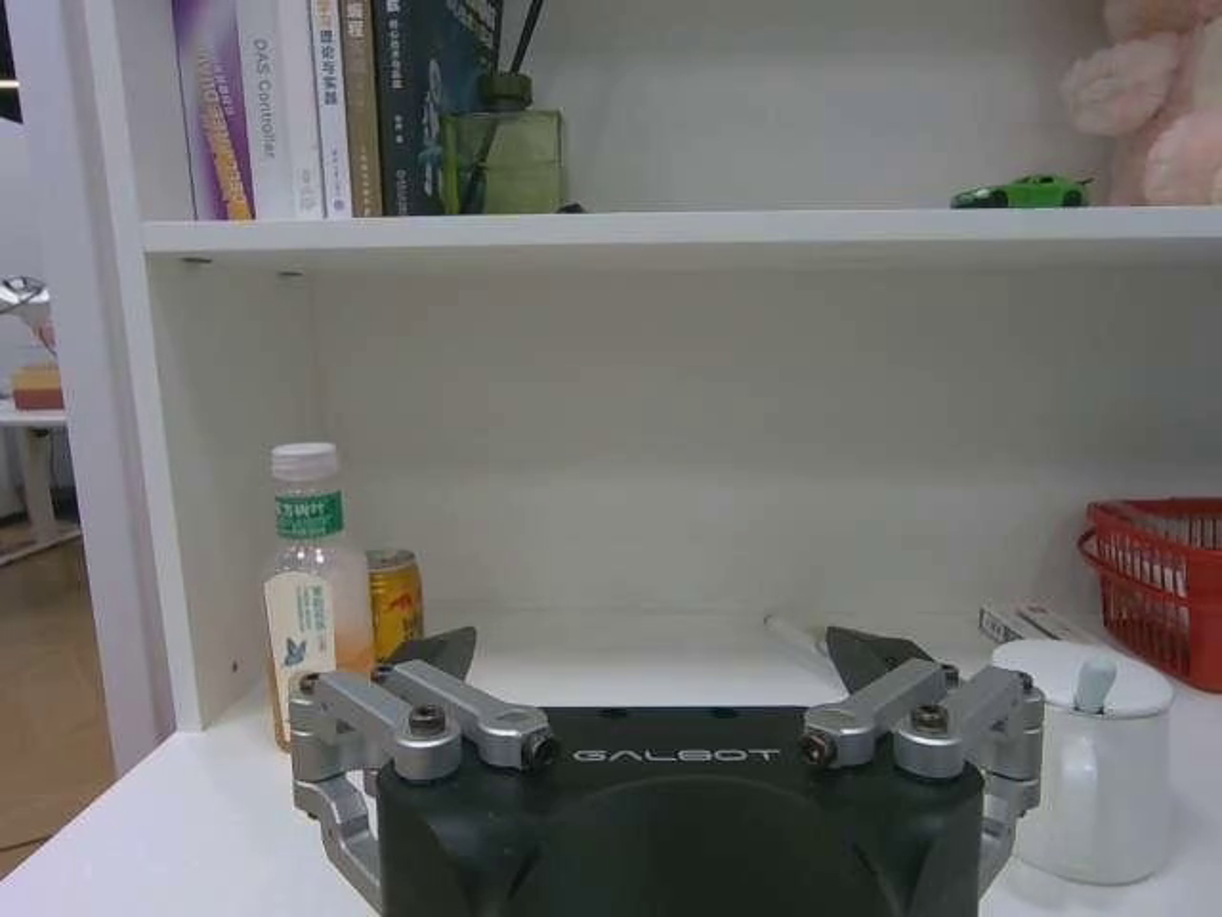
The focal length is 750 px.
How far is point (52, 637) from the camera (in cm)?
247.1
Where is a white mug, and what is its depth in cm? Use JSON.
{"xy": [1096, 830], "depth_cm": 36.8}
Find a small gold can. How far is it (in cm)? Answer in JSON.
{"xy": [396, 593], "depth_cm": 60.5}
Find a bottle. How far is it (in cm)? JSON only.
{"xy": [316, 583], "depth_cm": 47.5}
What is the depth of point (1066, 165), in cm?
65.2
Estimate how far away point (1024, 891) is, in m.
0.371
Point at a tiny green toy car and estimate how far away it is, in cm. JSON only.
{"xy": [1033, 190], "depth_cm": 45.9}
